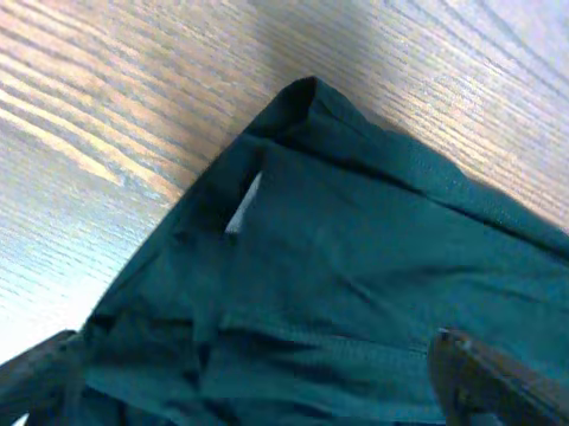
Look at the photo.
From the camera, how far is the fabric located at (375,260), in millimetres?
258 mm
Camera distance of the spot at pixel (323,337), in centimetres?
24.7 cm
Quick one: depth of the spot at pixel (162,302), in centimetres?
22.3 cm
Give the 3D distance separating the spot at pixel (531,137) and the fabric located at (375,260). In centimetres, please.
15.4 cm
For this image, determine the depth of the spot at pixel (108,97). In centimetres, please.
22.5 cm
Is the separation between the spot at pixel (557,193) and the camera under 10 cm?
No
